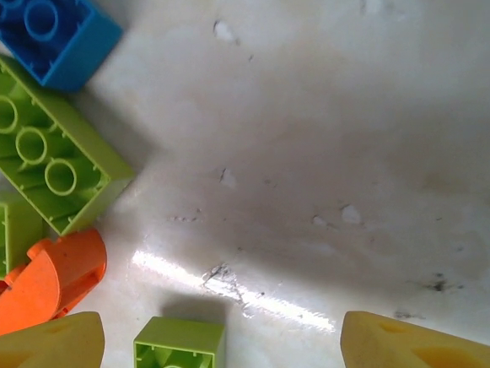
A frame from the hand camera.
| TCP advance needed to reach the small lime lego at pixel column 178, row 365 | 16 millimeters |
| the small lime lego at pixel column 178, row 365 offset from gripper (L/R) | 16 millimeters to the left |
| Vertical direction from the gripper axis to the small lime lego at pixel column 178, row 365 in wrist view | down |
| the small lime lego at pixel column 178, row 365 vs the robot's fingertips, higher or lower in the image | lower |
